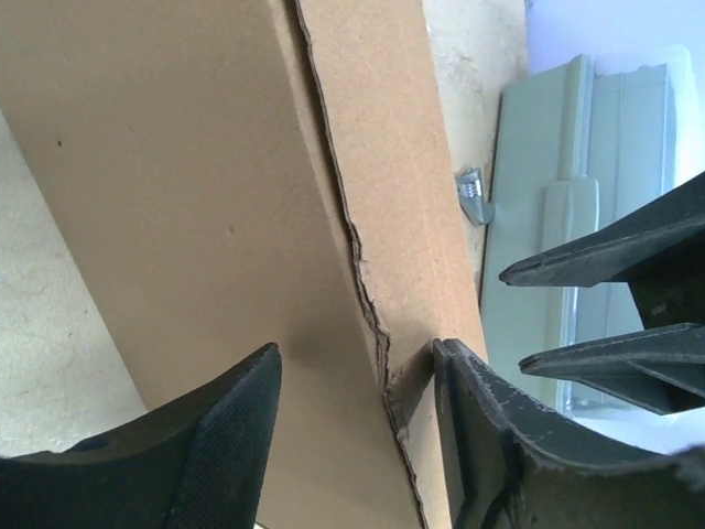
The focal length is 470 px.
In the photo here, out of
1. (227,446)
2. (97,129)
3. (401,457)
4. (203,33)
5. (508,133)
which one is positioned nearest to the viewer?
(227,446)

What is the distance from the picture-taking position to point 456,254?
0.164 meters

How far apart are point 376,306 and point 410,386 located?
3.0 centimetres

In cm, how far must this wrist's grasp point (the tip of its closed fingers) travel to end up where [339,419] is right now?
2.5

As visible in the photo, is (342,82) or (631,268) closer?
(342,82)

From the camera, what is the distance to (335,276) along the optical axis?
125 millimetres

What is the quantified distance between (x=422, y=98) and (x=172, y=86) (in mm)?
73

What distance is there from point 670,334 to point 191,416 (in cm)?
16.1

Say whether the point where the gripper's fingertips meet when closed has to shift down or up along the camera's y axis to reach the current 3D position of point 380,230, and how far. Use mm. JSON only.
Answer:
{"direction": "up", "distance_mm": 35}

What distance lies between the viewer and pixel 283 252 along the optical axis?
0.135 m

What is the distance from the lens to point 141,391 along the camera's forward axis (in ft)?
0.856

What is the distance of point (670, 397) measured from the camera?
192 mm

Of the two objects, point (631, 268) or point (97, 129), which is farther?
point (631, 268)

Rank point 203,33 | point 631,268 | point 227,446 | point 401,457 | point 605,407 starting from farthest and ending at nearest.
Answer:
point 605,407, point 631,268, point 401,457, point 203,33, point 227,446

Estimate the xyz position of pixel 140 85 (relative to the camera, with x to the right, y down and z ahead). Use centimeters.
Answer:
(-6.3, -5.3, 14.6)

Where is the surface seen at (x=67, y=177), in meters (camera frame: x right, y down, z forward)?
(-0.118, -0.036, 0.205)

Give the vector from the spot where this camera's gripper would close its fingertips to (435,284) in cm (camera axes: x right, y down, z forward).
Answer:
(2.4, -1.9, 0.5)

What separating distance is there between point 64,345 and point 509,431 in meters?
0.230

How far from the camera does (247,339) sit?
6.63 inches

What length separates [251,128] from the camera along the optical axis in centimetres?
12.3

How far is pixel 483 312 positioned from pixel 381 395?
457mm

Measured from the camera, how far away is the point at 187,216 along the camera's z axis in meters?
0.159

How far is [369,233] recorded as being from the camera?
4.96 inches

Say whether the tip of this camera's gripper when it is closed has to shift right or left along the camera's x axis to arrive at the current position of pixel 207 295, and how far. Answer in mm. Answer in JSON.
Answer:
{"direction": "left", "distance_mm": 55}

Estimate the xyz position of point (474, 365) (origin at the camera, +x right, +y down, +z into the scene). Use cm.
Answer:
(3.2, 2.6, 12.0)

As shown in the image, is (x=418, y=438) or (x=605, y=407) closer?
(x=418, y=438)
